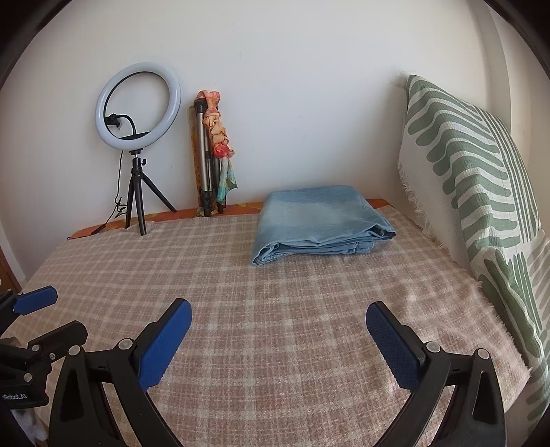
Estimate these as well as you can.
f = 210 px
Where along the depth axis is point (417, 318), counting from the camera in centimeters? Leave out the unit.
23.0

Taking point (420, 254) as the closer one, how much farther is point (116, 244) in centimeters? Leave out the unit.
7.2

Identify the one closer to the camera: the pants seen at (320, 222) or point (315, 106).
pants seen at (320, 222)

